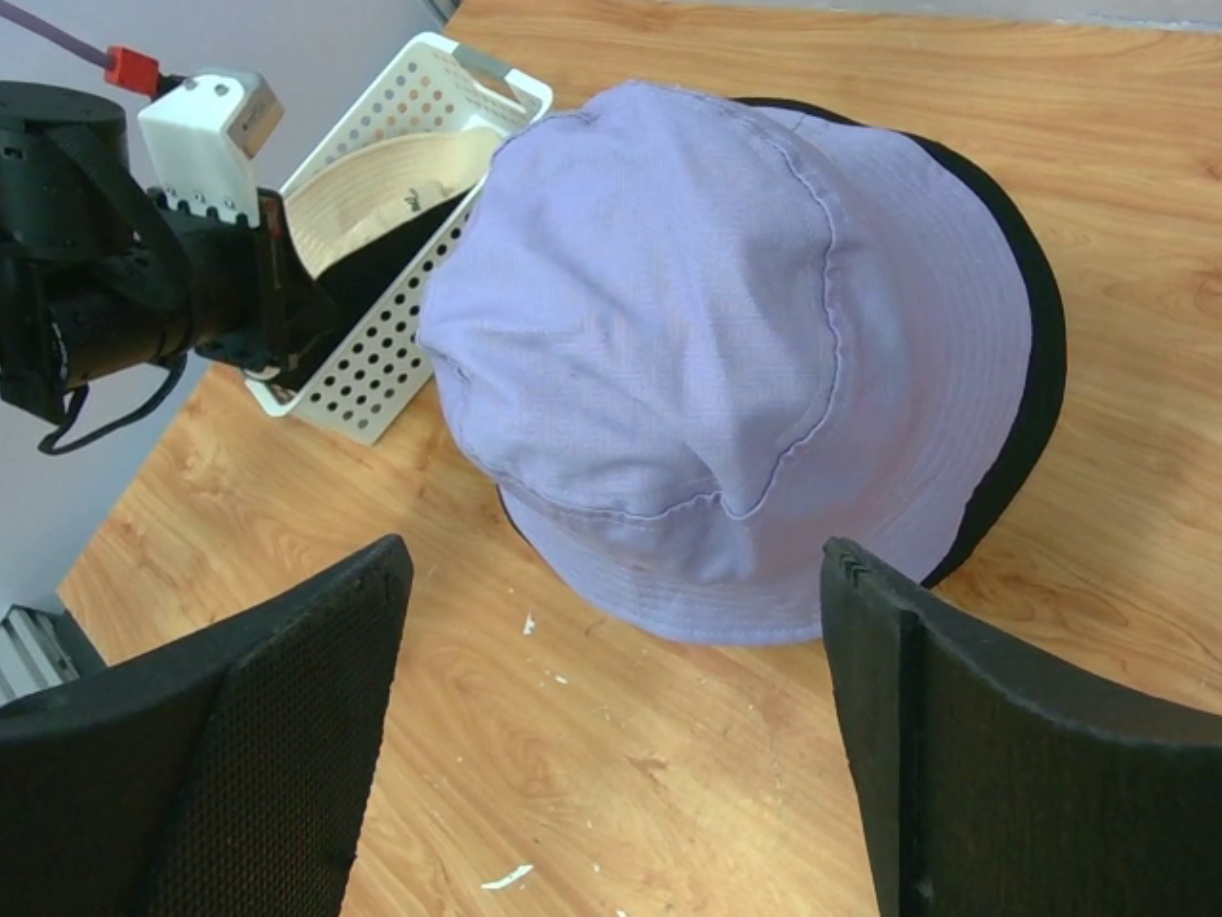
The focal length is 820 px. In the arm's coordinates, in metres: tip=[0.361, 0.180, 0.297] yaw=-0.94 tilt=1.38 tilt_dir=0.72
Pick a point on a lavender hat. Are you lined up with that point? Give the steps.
Lavender hat: at (749, 363)
Where the gripper would land if lowered vertically: (895, 760)
Error right in the picture ≈ 0.011 m (as if seen from straight overhead; perspective puts the point's pixel left of the landing spot)
Error up in the picture ≈ 0.074 m
Picture right, in the arm's axes = (cos(yaw), sin(yaw)) = (cos(-0.94), sin(-0.94)) = (0.590, -0.808)
Picture up, in the arm's axes = (-sin(yaw), cos(yaw)) = (0.808, 0.590)
Move = error right × picture right + error up × picture up = 0.011 × (0.590, -0.808) + 0.074 × (0.808, 0.590) = (0.066, 0.035) m
New position = tip + move = (0.361, 0.180) + (0.066, 0.035) = (0.427, 0.215) m
Distance to move = √(0.066² + 0.035²) = 0.075 m
Lined up (within 0.02 m)? 0.075 ≥ 0.02, so no
